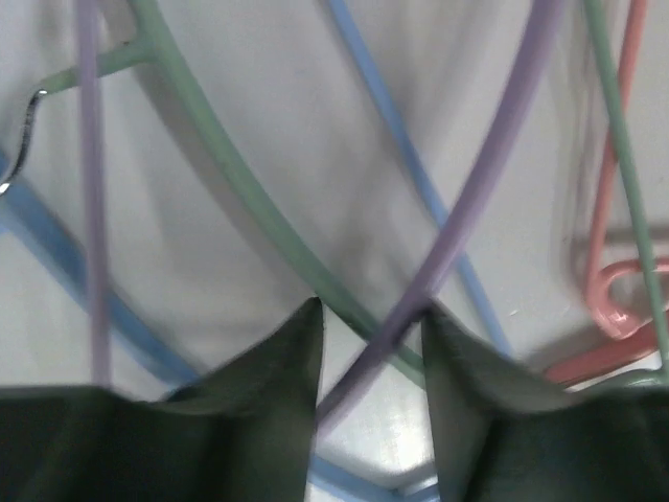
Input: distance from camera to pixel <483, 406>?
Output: Close to 2.7 in.
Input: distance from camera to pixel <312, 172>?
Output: Close to 5.4 in.
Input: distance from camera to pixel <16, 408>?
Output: Close to 1.4 in.
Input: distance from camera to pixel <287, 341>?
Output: Close to 4.2 in.
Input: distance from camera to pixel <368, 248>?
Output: Close to 5.7 in.
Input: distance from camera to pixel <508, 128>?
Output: Close to 5.3 in.
